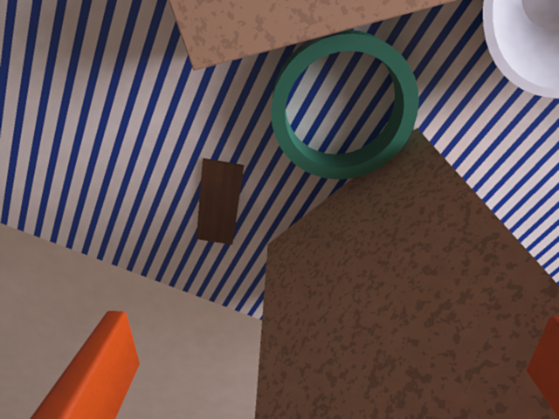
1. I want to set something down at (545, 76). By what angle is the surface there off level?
about 48 deg
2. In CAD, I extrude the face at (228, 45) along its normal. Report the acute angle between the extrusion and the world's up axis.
about 0 deg
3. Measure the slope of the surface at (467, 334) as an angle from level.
about 90 deg
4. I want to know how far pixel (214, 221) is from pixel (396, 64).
about 180 mm
